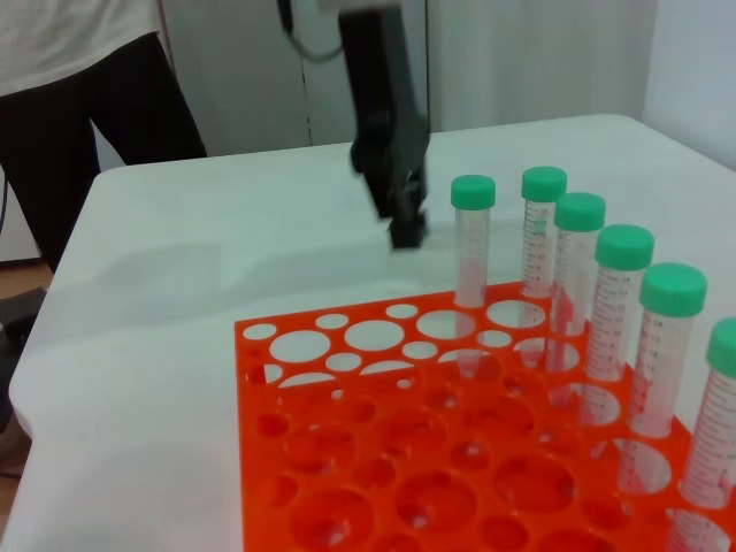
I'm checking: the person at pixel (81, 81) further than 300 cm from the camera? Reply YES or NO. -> NO.
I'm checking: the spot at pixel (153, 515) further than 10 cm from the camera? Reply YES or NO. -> YES.
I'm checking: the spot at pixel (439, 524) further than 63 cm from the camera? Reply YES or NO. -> NO.
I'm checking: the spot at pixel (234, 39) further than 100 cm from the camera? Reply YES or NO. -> YES.
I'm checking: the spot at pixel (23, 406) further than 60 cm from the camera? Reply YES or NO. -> NO.
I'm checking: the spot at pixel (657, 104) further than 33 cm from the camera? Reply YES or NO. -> YES.
